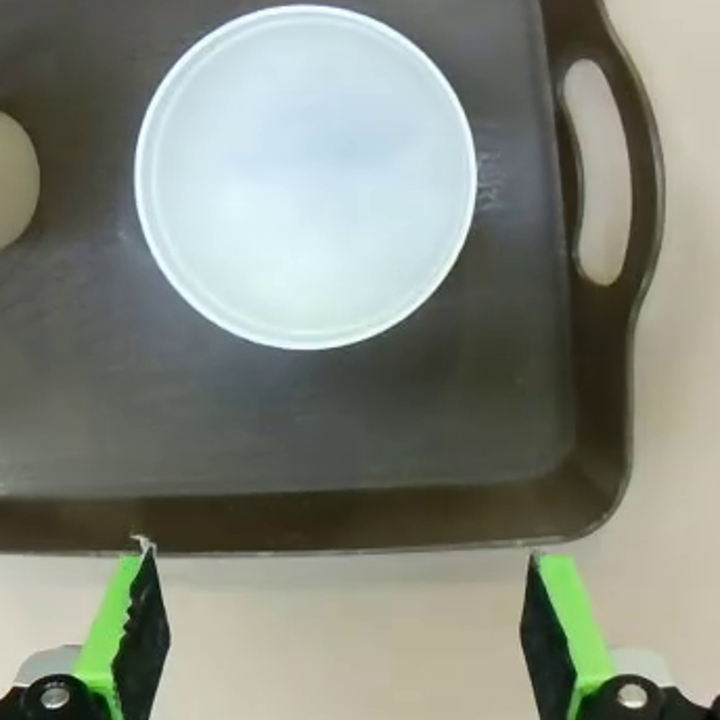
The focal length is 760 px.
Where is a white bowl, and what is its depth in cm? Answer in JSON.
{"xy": [308, 164], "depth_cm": 29.0}
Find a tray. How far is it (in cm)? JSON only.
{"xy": [34, 400], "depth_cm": 34.5}
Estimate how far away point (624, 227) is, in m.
0.28
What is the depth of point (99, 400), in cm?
33.9
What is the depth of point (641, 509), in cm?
31.6
